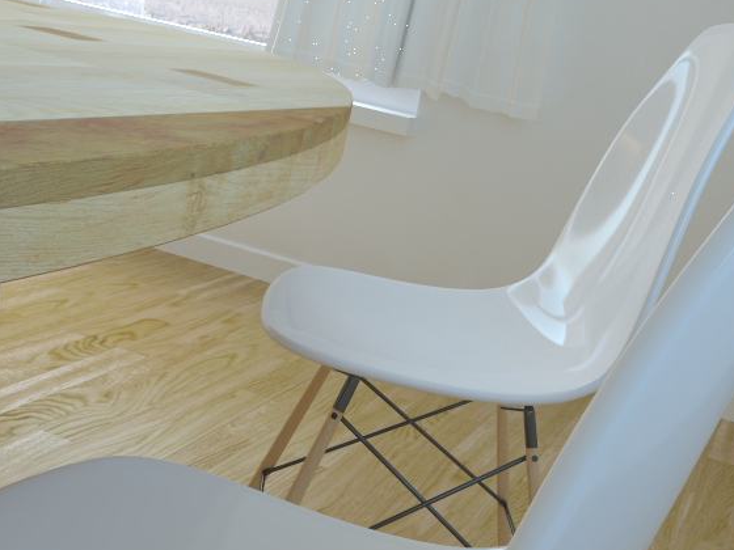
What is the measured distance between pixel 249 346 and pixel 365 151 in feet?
2.25

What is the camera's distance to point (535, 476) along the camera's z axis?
1317 millimetres

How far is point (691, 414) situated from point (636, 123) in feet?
3.61

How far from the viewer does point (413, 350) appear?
1396mm

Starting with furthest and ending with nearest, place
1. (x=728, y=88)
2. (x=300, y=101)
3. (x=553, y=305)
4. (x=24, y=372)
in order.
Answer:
(x=24, y=372) → (x=553, y=305) → (x=728, y=88) → (x=300, y=101)

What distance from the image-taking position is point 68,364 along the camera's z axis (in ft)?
7.88

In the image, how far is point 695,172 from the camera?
1.25 metres

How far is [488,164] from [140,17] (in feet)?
3.85

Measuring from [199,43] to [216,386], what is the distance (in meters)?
0.93

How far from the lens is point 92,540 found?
0.81m

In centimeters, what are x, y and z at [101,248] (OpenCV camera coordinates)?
(-16, -2, 73)

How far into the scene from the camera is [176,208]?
0.80m

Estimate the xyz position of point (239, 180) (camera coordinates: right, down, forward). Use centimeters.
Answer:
(-10, -7, 89)

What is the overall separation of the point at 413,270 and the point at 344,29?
0.67m

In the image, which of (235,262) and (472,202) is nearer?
(472,202)

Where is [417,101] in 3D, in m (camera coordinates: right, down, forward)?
(0.14, -0.47, 3.10)

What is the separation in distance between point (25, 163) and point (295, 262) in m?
2.60

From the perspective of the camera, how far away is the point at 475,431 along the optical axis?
8.06 ft

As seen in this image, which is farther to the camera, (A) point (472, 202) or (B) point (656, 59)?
(A) point (472, 202)

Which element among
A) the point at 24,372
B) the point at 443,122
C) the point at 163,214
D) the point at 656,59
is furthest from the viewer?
the point at 443,122

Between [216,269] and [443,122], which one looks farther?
[216,269]

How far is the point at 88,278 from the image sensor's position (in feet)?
9.85

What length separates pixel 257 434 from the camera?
2238 mm
